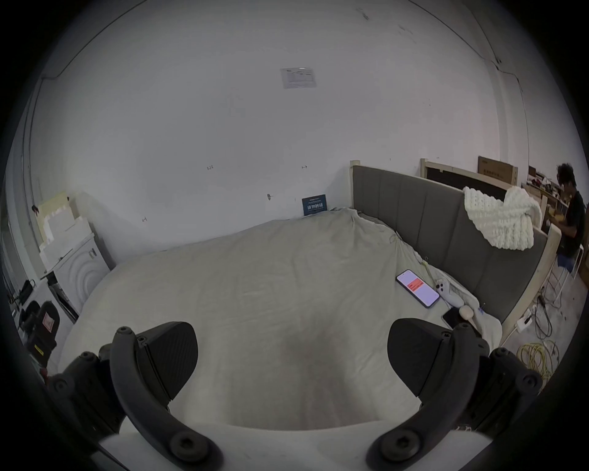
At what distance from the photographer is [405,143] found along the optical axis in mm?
1161

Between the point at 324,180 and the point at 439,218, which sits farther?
the point at 324,180

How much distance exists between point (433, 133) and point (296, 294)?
190.2cm

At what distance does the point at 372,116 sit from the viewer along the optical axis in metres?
1.026

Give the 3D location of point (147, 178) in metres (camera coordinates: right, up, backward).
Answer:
(-1.024, 0.404, -0.883)

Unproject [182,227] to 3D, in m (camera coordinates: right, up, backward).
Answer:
(-0.806, 0.065, -1.089)

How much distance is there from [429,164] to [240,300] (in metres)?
1.783

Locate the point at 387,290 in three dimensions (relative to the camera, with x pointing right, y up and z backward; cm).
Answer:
(30.6, -17.8, -50.4)

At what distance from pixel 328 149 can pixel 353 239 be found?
2.241ft

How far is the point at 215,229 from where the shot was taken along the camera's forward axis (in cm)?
115.4

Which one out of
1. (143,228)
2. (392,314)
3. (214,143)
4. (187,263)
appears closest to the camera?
(392,314)

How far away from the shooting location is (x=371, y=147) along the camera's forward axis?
3.729 ft

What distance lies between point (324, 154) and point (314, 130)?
0.179 metres

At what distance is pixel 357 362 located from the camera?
13.29 inches

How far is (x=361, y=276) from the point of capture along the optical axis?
0.584m

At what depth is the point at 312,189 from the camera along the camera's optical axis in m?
1.192

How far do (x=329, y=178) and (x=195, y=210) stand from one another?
96.4 cm

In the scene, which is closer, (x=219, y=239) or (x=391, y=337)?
(x=391, y=337)

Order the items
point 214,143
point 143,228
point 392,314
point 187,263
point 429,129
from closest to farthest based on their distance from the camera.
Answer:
point 392,314
point 187,263
point 214,143
point 143,228
point 429,129

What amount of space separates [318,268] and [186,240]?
101.3 cm

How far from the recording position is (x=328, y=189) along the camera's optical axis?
1216mm

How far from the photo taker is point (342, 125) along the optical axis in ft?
3.380

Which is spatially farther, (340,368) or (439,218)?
(439,218)
